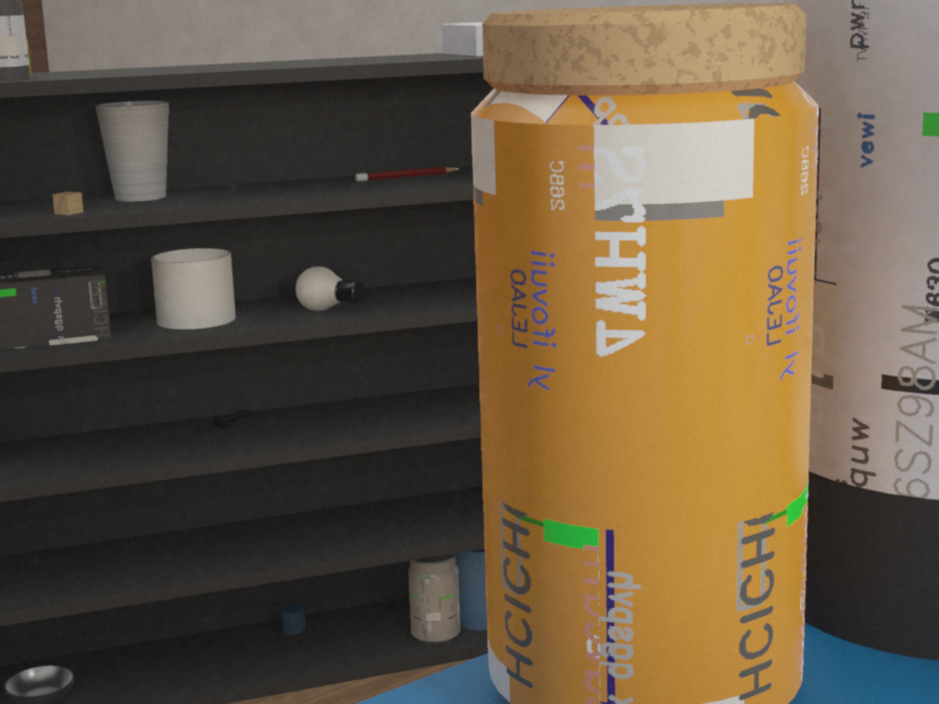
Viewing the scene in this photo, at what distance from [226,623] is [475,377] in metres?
0.460

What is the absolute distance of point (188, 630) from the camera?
186.6cm

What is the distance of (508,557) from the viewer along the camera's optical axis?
0.990ft

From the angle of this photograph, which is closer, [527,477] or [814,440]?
[527,477]

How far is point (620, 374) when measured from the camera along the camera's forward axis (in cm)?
27.5

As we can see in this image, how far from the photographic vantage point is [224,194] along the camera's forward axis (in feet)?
5.479

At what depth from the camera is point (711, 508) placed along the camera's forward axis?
28.2cm

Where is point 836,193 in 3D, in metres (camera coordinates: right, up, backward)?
(0.083, 0.036, -0.326)

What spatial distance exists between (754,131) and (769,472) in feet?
0.225

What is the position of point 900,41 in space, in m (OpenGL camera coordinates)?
(0.092, 0.066, -0.308)

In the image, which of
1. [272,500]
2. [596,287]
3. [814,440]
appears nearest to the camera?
[596,287]

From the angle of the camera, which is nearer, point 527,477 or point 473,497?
point 527,477

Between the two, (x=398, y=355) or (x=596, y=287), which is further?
(x=398, y=355)

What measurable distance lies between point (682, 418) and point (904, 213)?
0.261 feet

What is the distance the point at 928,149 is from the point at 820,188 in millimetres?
28

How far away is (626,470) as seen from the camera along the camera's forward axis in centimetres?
27.9

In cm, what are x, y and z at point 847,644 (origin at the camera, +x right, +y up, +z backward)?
(9.1, -7.1, -34.6)

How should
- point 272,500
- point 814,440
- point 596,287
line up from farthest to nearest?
1. point 272,500
2. point 814,440
3. point 596,287

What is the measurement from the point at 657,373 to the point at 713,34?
64 mm

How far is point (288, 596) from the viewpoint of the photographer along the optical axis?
6.236 ft

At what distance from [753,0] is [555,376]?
3160mm

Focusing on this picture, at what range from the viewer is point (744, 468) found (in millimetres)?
283

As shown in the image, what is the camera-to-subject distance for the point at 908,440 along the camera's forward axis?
1.072 feet
